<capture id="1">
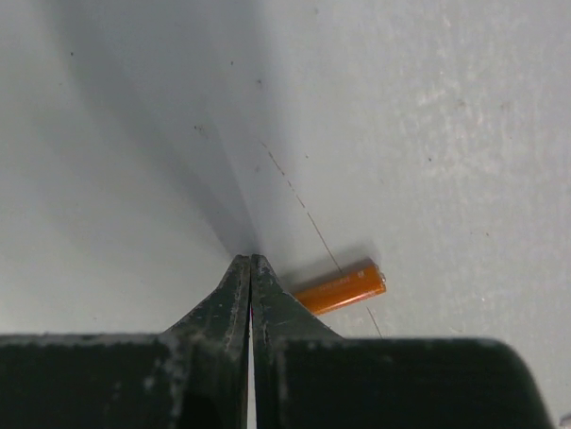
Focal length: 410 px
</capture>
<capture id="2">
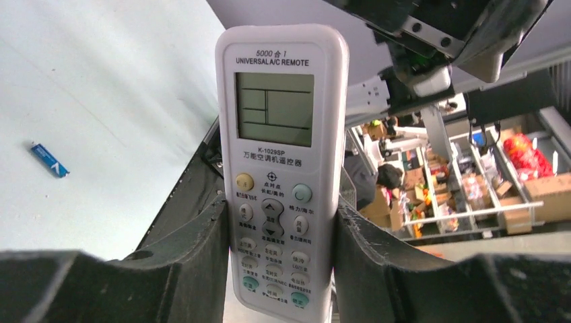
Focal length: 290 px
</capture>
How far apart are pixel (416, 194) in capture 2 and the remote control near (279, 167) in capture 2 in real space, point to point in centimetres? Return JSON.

{"estimate_cm": 465.0}

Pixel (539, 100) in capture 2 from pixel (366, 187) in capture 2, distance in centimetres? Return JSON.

{"estimate_cm": 128.7}

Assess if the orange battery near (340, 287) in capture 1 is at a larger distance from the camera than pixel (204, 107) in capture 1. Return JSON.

{"estimate": true}

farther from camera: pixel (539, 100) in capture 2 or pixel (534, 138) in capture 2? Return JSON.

{"estimate": "pixel (534, 138) in capture 2"}

